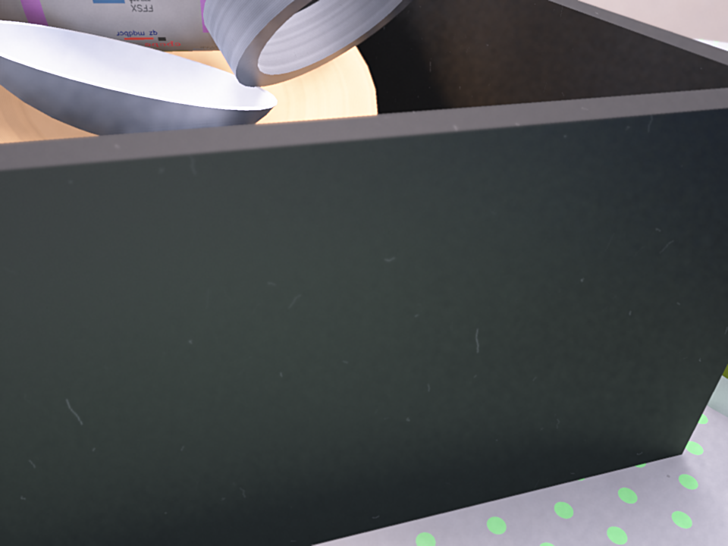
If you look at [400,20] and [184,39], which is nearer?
[184,39]

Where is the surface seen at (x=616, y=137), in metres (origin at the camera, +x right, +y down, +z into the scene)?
(0.050, -0.027, 0.116)

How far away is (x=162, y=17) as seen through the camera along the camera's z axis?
10.34 inches

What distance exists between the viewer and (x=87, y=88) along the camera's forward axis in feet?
0.58

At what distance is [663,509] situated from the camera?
179 millimetres

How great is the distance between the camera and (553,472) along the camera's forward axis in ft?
0.59

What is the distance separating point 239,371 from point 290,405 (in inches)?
0.65

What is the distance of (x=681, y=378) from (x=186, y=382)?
0.14 m

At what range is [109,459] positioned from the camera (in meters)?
0.13

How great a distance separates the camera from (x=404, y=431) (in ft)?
0.49

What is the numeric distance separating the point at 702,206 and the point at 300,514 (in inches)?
4.93

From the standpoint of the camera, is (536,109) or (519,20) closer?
(536,109)

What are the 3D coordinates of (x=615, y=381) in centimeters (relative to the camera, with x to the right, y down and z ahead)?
(6.9, 3.0, 16.2)

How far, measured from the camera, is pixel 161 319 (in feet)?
0.36

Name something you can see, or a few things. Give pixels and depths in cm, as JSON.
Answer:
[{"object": "bowl", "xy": [123, 73], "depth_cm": 26.6}]

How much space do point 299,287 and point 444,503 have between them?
0.09 m

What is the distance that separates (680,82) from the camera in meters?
0.16

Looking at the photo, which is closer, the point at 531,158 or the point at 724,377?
the point at 531,158
